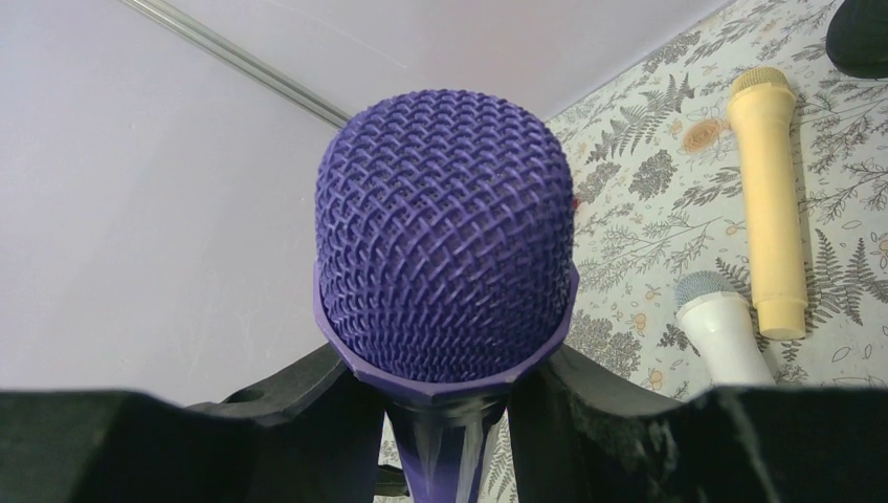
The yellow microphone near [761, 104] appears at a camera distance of 360 mm.
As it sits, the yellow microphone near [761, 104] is 48 mm tall.
